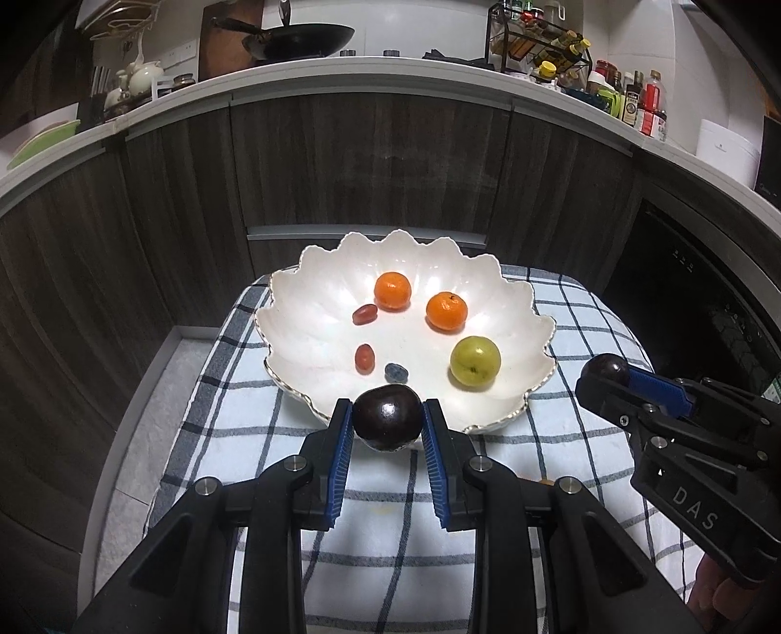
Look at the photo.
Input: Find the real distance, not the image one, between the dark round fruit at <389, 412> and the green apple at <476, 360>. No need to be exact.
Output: Around 168 mm
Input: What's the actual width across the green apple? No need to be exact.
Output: Around 47 mm
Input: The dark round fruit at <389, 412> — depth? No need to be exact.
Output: Around 107 mm
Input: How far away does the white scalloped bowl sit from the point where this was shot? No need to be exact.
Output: Around 307 mm
